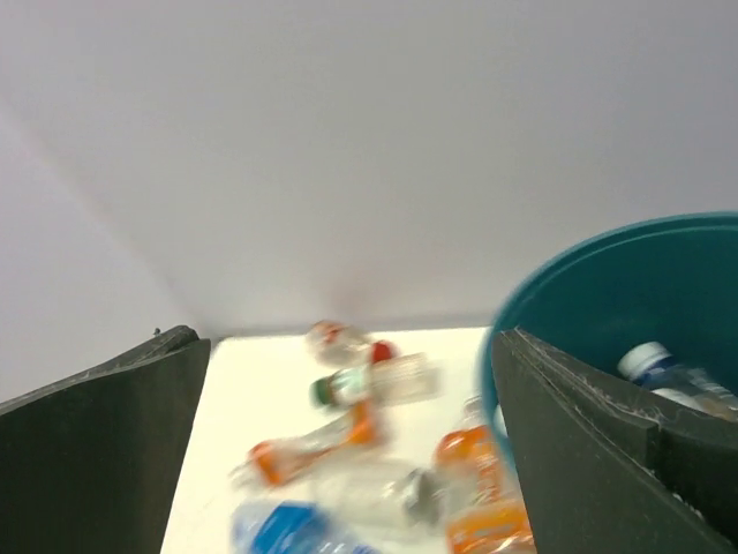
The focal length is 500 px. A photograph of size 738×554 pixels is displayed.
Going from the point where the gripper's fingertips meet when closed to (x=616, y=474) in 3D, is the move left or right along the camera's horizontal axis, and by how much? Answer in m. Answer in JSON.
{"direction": "right", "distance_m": 0.046}

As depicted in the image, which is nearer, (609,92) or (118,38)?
(609,92)

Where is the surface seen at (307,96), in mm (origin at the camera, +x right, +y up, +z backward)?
(-72, 209, -577)

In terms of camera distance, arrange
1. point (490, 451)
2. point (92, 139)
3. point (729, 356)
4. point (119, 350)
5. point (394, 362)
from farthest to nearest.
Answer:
point (119, 350)
point (92, 139)
point (394, 362)
point (490, 451)
point (729, 356)

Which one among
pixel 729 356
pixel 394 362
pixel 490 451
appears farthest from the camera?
pixel 394 362

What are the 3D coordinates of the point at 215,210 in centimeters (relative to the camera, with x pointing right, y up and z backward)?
(-23.6, 10.2, -76.3)

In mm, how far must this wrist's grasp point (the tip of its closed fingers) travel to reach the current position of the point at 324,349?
649

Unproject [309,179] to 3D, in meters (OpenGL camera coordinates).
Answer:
(-0.079, 0.129, -0.662)

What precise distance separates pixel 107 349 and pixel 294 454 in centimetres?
41.2

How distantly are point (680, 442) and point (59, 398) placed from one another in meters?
0.098

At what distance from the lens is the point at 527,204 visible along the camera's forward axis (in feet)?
1.915

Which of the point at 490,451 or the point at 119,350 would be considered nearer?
the point at 490,451

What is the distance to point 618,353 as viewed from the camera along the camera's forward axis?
40.8 centimetres

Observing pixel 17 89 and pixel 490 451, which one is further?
pixel 17 89

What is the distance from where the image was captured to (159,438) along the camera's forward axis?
114 mm

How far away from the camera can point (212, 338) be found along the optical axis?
1024 mm

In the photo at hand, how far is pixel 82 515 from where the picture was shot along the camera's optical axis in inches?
3.25

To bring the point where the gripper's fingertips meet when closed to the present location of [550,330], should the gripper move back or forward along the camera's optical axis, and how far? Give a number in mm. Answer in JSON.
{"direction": "forward", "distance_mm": 229}

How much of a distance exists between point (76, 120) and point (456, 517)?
2.397ft

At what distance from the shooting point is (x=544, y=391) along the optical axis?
0.363ft

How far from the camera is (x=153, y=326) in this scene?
917 millimetres

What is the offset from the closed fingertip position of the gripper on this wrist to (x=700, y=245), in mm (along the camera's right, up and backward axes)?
(236, 40, -199)

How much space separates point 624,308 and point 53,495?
15.68 inches

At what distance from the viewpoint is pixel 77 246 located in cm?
81.0

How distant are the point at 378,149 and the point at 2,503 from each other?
566 mm

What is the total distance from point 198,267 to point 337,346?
296 millimetres

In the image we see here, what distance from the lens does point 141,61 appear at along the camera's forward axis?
61.6 cm
